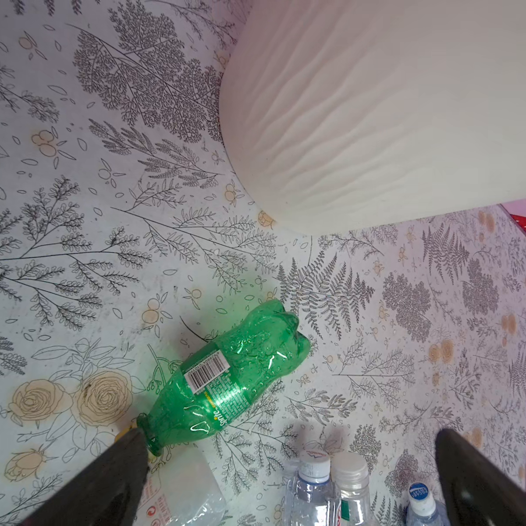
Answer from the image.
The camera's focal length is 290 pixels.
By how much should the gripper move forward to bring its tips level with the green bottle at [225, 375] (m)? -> Roughly 0.109 m.
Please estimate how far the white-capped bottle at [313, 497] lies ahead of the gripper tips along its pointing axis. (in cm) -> Roughly 10.5 cm.
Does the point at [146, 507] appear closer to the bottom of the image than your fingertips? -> Yes.
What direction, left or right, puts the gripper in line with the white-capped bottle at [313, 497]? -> Right.
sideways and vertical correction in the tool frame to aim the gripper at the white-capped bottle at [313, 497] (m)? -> Right 0.021 m, down 0.221 m.
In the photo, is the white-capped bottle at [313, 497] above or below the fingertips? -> Below.
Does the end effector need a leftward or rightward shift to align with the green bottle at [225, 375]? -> Left.
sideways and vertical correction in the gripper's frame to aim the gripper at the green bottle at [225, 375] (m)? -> Left 0.050 m, down 0.076 m.
